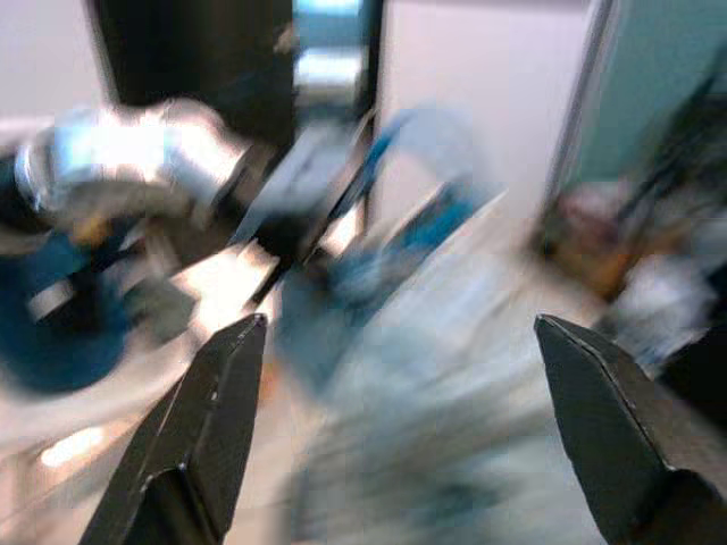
Would you say pixel (41,393) is behind pixel (53,209), depth-wise, from the camera's view? Return a boolean.
=> True
Would you say pixel (259,362) is behind pixel (661,462), depth-wise, from the camera's view? Return a boolean.
=> True
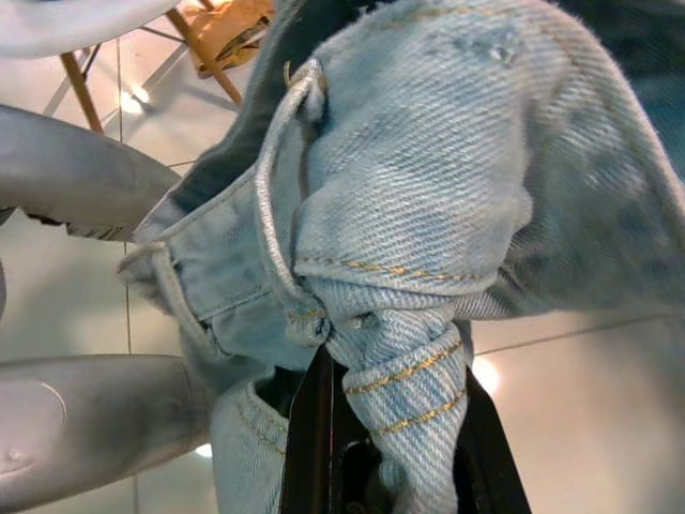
Would you say pixel (14,145) is behind pixel (533,203), depth-wise, from the camera's view? Return a boolean.
=> True
Would you say pixel (153,452) is behind pixel (315,478), depth-wise, from the camera's view? Return a boolean.
=> True
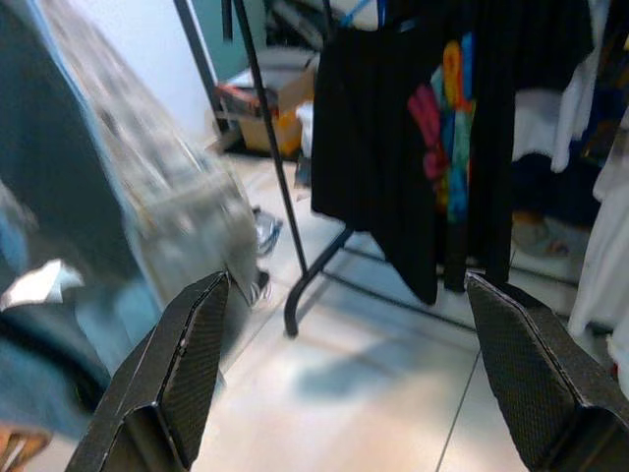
Would you say pixel (441,443) is behind pixel (205,281), depth-wise, from the camera's view? Return a boolean.
=> True
Would you say pixel (528,73) is behind pixel (436,416), depth-wise, from the camera's view? Return a boolean.
=> False
